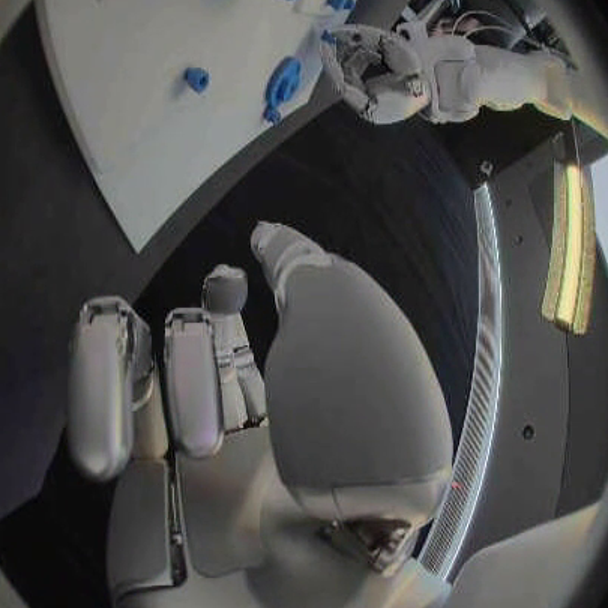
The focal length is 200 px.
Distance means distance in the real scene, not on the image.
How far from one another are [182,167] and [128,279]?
12.7 centimetres

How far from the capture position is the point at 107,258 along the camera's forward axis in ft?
0.42

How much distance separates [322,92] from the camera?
36.9 centimetres

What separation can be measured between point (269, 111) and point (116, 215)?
0.737 ft

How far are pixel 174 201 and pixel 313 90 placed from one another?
0.34 m

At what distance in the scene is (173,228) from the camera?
22.2cm

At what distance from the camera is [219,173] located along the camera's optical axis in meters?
0.25

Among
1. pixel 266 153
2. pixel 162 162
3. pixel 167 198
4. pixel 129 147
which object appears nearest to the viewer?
pixel 129 147

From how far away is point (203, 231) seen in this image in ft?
0.97

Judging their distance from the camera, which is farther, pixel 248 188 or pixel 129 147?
pixel 248 188

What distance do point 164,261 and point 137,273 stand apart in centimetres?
6.5

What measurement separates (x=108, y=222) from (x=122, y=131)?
7.0 cm

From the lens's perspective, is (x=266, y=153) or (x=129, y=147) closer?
(x=129, y=147)

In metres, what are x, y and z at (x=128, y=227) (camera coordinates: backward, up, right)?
(-0.133, 0.057, -0.157)

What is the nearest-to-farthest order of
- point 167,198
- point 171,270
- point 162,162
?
point 162,162
point 167,198
point 171,270

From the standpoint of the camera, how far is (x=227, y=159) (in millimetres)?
238

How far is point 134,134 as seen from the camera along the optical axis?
0.279ft

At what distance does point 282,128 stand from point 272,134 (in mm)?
38

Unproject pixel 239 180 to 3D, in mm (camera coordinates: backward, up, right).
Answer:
(-331, 183, -115)

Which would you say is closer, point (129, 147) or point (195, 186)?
point (129, 147)

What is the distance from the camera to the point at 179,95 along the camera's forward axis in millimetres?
99

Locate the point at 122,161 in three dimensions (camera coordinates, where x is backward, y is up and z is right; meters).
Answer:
(-0.088, 0.081, -0.122)

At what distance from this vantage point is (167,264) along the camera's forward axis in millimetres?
262
